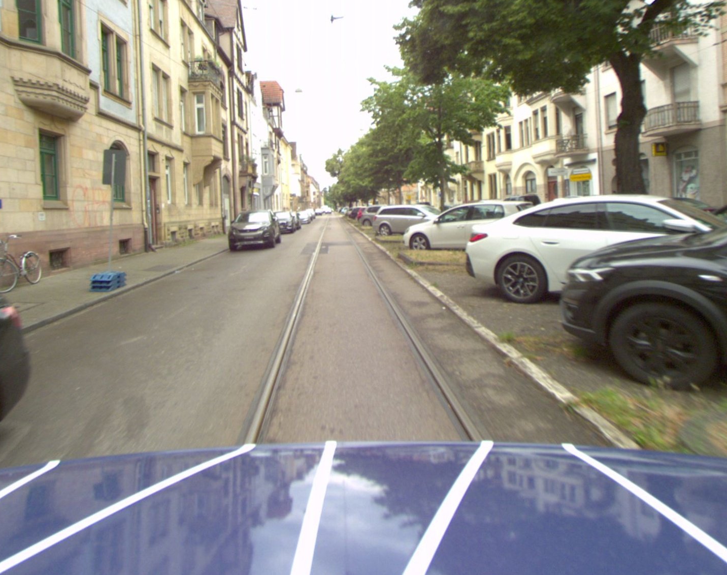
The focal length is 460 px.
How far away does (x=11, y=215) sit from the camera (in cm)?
945

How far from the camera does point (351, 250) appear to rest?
56.4 feet

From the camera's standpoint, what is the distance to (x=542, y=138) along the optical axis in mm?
30568

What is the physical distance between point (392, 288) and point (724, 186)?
52.7ft

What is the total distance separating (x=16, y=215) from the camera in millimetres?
9592

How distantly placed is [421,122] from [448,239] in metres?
4.86

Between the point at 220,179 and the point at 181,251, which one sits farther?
the point at 220,179

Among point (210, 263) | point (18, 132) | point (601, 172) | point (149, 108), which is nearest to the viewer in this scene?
point (18, 132)

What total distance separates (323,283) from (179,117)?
14.9 meters

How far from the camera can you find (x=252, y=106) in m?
39.5

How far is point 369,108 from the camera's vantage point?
1510cm

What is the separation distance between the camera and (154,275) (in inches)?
485

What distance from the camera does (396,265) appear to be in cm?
1216

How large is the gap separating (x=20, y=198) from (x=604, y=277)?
1141cm

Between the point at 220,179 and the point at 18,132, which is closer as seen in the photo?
the point at 18,132

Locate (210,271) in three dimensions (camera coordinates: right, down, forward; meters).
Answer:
(-4.48, -0.49, 13.27)

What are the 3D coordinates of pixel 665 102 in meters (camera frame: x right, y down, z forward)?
(13.18, -8.12, 20.15)

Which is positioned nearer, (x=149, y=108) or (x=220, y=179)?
(x=149, y=108)

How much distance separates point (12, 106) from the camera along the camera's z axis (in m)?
9.24

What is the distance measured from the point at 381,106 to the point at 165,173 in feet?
31.7

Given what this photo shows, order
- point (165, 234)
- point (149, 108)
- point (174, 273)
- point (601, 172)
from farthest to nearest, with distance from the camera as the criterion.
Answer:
point (601, 172)
point (165, 234)
point (149, 108)
point (174, 273)

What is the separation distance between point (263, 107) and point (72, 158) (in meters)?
38.1

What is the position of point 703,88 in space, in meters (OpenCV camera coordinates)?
(13.31, -7.82, 18.08)
